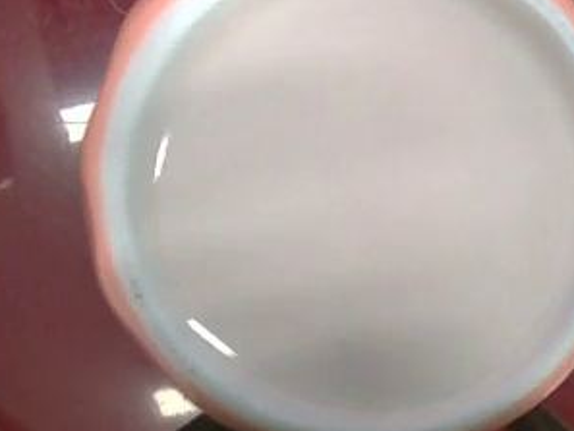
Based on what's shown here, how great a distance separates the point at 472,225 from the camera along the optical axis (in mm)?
106

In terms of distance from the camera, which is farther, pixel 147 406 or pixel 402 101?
pixel 147 406

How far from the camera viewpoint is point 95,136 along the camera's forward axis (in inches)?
4.16

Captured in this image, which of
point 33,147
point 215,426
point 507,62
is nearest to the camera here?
point 507,62

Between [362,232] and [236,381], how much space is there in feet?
0.090

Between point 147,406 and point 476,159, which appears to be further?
point 147,406

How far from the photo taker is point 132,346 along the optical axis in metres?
0.201

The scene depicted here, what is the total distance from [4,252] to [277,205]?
0.373 feet

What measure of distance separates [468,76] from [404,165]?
0.048 ft

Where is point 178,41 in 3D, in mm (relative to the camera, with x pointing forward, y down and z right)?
(103, -22, -13)

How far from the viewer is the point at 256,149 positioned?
0.348 ft

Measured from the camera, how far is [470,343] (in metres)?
0.106

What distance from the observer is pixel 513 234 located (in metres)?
0.106

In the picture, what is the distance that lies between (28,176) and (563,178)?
0.444ft

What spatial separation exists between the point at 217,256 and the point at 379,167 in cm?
2.6

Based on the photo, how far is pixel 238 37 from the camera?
103 mm

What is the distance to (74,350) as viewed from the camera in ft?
0.661

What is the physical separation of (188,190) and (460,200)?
3.7cm

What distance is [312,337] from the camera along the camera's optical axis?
0.108 m

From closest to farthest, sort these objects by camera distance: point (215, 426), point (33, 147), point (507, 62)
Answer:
point (507, 62) < point (215, 426) < point (33, 147)

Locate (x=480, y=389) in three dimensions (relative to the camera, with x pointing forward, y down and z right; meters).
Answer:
(0.107, 0.025, 0.028)

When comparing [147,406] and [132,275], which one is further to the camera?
[147,406]

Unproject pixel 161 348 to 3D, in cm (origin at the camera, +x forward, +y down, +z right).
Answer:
(10.7, 1.9, -1.7)
